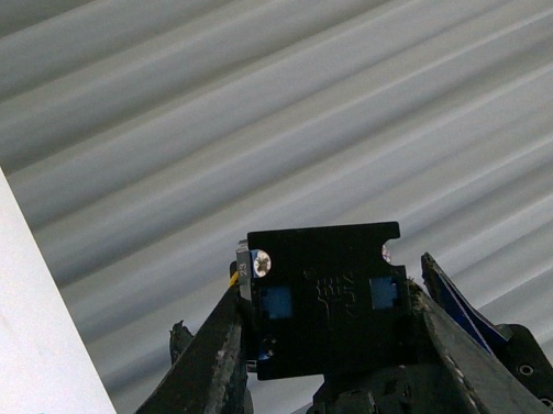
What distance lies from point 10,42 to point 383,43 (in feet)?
2.626

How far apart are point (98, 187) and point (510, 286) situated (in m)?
0.956

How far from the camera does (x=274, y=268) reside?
0.091 m

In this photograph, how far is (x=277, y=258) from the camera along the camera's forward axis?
9.2 centimetres

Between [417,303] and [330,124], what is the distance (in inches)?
36.33

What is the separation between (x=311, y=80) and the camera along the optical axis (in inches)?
38.90

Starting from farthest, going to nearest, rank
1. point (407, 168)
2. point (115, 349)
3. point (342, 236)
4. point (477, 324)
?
1. point (407, 168)
2. point (115, 349)
3. point (477, 324)
4. point (342, 236)

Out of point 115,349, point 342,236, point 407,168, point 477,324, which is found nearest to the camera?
point 342,236

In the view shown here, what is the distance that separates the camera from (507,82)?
106.6cm

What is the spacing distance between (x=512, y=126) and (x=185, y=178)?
2.593ft

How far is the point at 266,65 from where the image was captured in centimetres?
97.1

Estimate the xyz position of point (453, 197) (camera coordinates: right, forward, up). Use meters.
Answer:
(0.413, 1.021, 0.023)

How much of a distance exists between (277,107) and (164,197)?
12.36 inches

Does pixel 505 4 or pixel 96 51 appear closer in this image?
pixel 96 51

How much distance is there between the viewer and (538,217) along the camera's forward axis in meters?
1.052

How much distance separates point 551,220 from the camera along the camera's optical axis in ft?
3.473

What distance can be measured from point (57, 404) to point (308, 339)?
566 millimetres

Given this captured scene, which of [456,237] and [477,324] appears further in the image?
[456,237]

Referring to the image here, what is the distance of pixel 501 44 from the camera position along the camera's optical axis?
1.073 m

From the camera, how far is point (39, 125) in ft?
2.900

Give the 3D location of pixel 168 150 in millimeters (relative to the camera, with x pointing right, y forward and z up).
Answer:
(-227, 926, 118)

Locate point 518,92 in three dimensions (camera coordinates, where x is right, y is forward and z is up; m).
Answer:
(0.594, 1.068, 0.281)

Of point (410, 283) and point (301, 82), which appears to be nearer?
point (410, 283)
